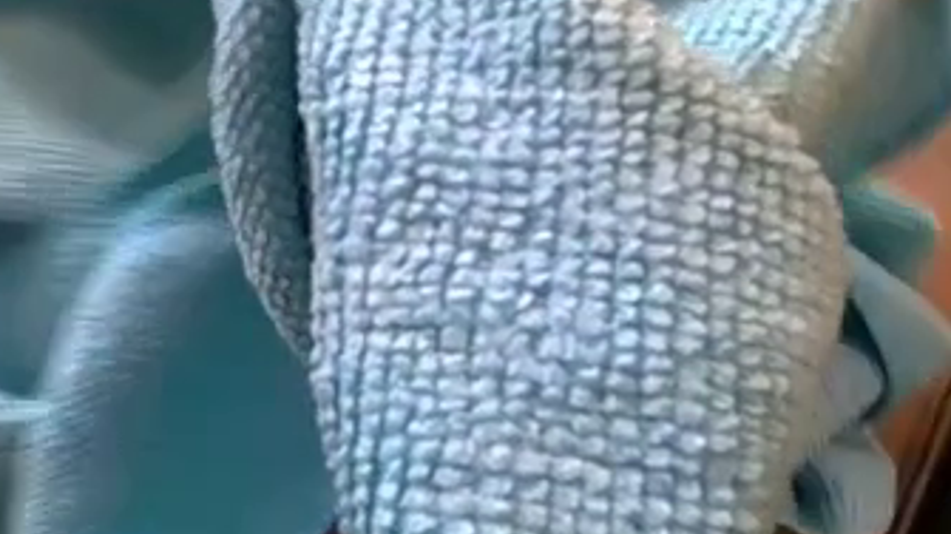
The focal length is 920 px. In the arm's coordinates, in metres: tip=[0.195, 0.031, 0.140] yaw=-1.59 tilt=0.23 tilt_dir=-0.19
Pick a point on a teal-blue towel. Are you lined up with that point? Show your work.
Teal-blue towel: pixel (518, 316)
Where the gripper would land: (540, 445)
Gap right in the picture: about -0.007 m
Gap up in the picture: about 0.022 m
Picture right, in the arm's axes = (cos(yaw), sin(yaw)) = (cos(-1.59), sin(-1.59)) = (-0.019, -1.000)
Picture up, in the arm's axes = (-sin(yaw), cos(yaw)) = (1.000, -0.019)
Move = gap right * picture right + gap up * picture up = -0.007 * (-0.019, -1.000) + 0.022 * (1.000, -0.019) = (0.022, 0.007) m
Goal = tip + move = (0.195, 0.031) + (0.022, 0.007) = (0.217, 0.038) m
Distance to move = sqrt(0.022^2 + 0.007^2) = 0.023 m
Lined up (within 0.02 m)? 0.023 >= 0.02, so no
